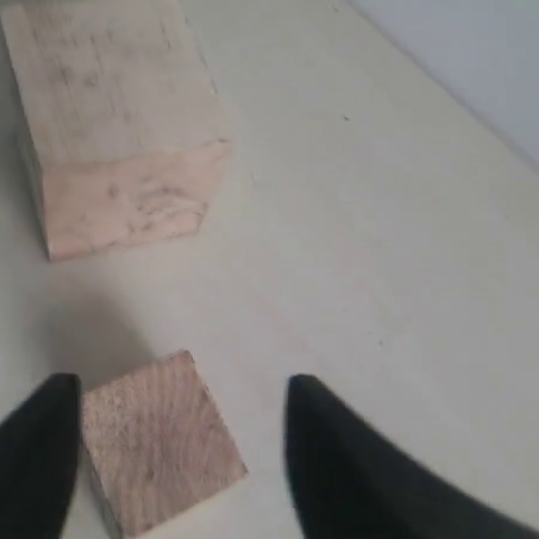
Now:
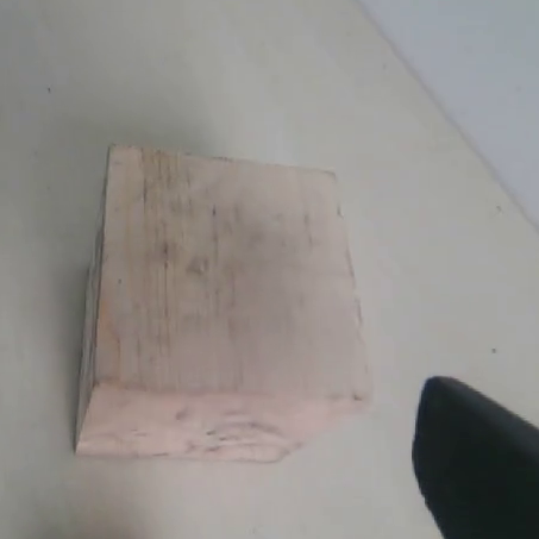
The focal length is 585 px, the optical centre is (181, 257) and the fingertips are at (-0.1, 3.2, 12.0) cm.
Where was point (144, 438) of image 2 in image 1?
[93, 227]
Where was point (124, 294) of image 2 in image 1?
[42, 108]
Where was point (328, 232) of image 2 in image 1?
[181, 36]
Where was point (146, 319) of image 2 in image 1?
[64, 123]
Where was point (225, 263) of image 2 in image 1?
[110, 74]
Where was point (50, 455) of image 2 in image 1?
[32, 267]
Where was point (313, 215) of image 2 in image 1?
[167, 27]
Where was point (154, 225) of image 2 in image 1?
[49, 57]
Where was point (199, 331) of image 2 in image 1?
[103, 123]
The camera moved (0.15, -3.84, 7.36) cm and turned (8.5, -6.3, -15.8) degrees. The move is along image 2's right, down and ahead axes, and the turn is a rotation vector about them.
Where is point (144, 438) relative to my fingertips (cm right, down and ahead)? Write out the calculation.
In image 1: (93, 227)
Lens distortion: small
Without the rotation = (93, 227) rotated by (-8.5, 6.3, 15.8) degrees = (157, 299)
Disparity in y = 299 - 438 = -139 px
Pixels from centre = 299 - 257 = 42 px
Depth = (focal length · move down - pixels from centre · move ahead) / disparity = (585 · (-3.84) - 42 · 7.36) / (-139) = (-2246.4 - 309.12) / (-139) = -2555.52 / (-139) = 18.4 cm
Right of the camera = (x - centre x) · depth / focal length = (144 - 181) · 18.4 / 585 = -1.2 cm
Down from the camera = (y - centre y) · depth / focal length = (438 - 257) · 18.4 / 585 = 5.7 cm
From the fingertips = (right, down, depth) - fingertips = (-1.2, 5.7, 18.4) - (-0.1, 3.2, 12.0) = (-1.1, 2.5, 6.4) cm
Would the fingertips close on that exact spot? no
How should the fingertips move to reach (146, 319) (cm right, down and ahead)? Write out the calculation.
In image 1: (64, 123)
Lens distortion: small
Without the rotation = (64, 123) rotated by (-8.5, 6.3, 15.8) degrees = (159, 195)
Disparity in y = 195 - 319 = -124 px
Pixels from centre = 195 - 257 = -62 px
Depth = (focal length · move down - pixels from centre · move ahead) / disparity = (585 · (-3.84) - (-62) · 7.36) / (-124) = (-2246.4 - (-456.32)) / (-124) = -1790.08 / (-124) = 14.4 cm
Right of the camera = (x - centre x) · depth / focal length = (146 - 181) · 14.4 / 585 = -0.9 cm
Down from the camera = (y - centre y) · depth / focal length = (319 - 257) · 14.4 / 585 = 1.5 cm
From the fingertips = (right, down, depth) - fingertips = (-0.9, 1.5, 14.4) - (-0.1, 3.2, 12.0) = (-0.8, -1.7, 2.4) cm
Would the fingertips close on that exact spot? no
